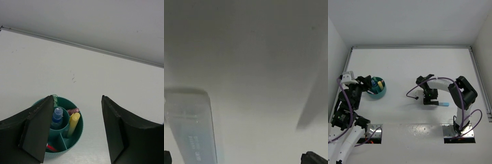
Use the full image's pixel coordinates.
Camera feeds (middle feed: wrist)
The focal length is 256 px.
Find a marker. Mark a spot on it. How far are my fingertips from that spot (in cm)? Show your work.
Where the fingertips would meet: at (235, 153), depth: about 14.9 cm
Marker: at (194, 145), depth: about 15.9 cm
Forward = object depth - fingertip depth = 15.9 - 14.9 = 1.0 cm
Right of the fingertips: about -2.6 cm
Down from the fingertips: about -0.4 cm
Total distance = sqrt(forward^2 + right^2 + down^2) = sqrt(1.0^2 + (-2.6)^2 + (-0.4)^2) = 2.8 cm
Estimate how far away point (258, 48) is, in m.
0.098
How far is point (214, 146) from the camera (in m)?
0.184
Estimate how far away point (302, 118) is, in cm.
14.6
